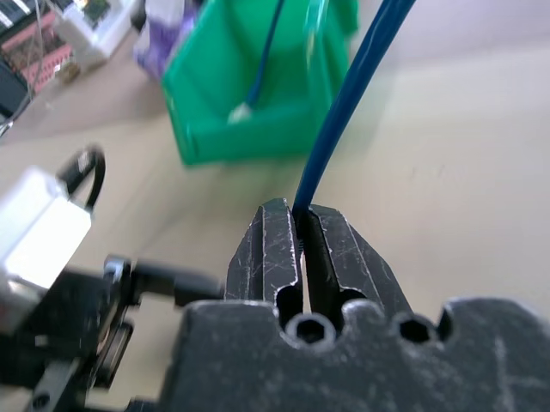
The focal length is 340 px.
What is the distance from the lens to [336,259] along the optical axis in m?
0.072

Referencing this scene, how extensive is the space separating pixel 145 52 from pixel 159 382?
355 millimetres

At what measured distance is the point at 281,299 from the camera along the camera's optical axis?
0.214ft

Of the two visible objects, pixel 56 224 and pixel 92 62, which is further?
pixel 92 62

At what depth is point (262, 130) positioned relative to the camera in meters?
0.228

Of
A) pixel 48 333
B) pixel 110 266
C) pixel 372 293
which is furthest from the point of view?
pixel 110 266

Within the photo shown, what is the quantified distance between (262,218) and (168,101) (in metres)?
0.191

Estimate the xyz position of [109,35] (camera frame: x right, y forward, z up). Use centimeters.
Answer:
(-27.5, 57.5, 29.2)

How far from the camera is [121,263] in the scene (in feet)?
0.579

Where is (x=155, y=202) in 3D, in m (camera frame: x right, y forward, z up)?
(-0.102, 0.299, 0.003)

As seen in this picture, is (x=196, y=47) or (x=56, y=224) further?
(x=196, y=47)

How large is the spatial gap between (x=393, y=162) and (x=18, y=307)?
0.189 m

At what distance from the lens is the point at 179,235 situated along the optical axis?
0.258m

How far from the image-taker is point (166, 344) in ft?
0.671

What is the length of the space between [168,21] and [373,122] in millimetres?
262

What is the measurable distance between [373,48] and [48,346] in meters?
0.158

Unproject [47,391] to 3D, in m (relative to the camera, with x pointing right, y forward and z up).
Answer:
(-0.085, 0.128, -0.071)

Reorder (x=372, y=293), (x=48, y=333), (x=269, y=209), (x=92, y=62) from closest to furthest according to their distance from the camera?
1. (x=372, y=293)
2. (x=269, y=209)
3. (x=48, y=333)
4. (x=92, y=62)

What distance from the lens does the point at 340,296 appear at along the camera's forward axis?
6.6cm

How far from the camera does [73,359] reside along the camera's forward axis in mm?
139

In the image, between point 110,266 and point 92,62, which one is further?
point 92,62

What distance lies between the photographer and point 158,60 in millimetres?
372

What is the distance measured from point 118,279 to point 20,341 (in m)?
0.046
